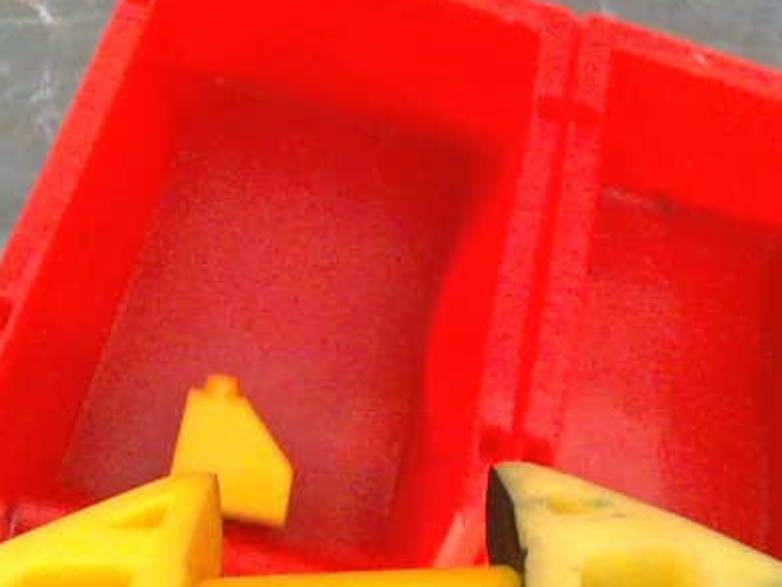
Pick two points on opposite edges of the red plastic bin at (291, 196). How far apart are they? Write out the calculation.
Physical span: about 12.0 cm
Edges: (20, 218), (529, 302)
Apparent span = sqrt((529 - 20)^2 + (302 - 218)^2) = 516 px
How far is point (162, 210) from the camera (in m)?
0.263
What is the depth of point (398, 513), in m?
0.230
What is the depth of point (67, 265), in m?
0.193
